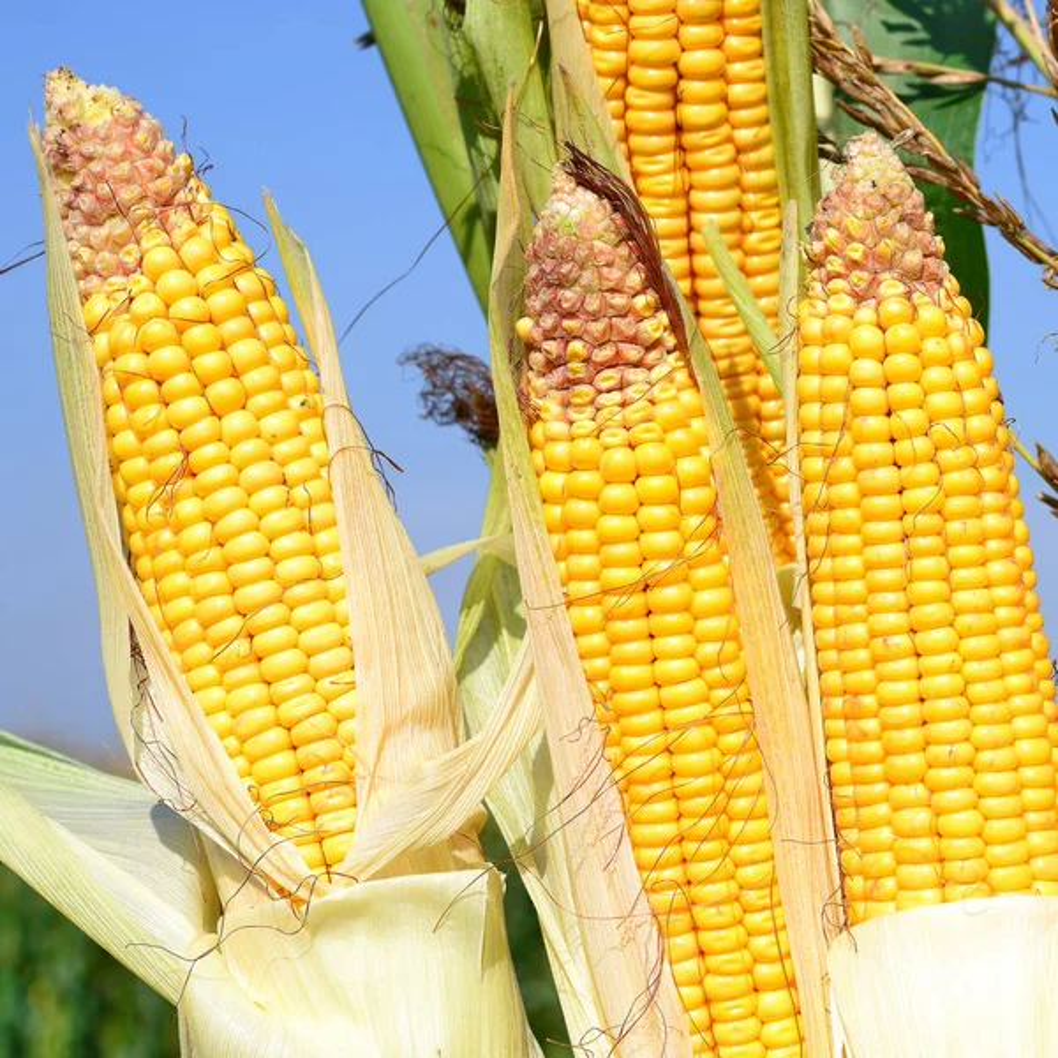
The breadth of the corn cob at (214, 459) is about 4.4cm.
